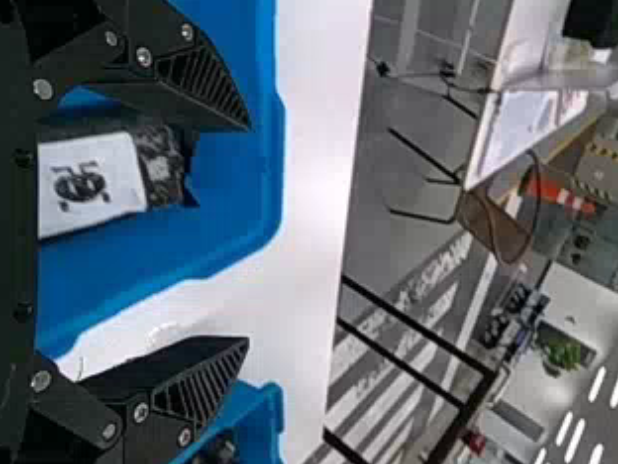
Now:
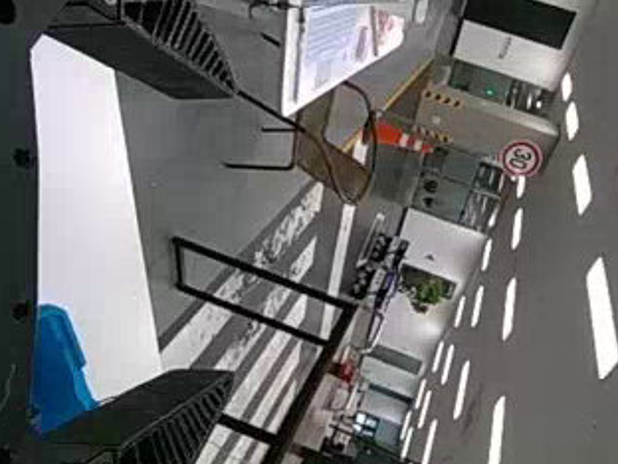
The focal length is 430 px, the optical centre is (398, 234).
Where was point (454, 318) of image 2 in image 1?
[589, 390]
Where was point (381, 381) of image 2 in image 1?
[496, 438]
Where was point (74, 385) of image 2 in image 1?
[270, 447]
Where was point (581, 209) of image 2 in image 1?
out of view
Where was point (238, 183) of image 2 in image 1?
[398, 227]
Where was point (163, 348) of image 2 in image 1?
hidden
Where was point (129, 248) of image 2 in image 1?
[327, 320]
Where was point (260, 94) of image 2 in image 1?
[431, 147]
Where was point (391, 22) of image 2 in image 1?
[576, 95]
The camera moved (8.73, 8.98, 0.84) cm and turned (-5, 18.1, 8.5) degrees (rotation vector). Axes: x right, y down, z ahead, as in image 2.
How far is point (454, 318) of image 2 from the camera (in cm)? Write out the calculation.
In image 1: (589, 390)
Lens distortion: small
Without the rotation = (589, 390) rotated by (5, -18.1, -8.5) degrees = (455, 320)
Shift in y = 320 - 318 = 2 px, too small to triangulate
Estimated depth ≈ 1007.1 cm
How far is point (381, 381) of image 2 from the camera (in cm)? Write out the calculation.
In image 1: (496, 438)
Lens distortion: small
Without the rotation = (496, 438) rotated by (5, -18.1, -8.5) degrees = (382, 383)
Shift in y = 383 - 381 = 2 px, too small to triangulate
Estimated depth ≈ 965.6 cm
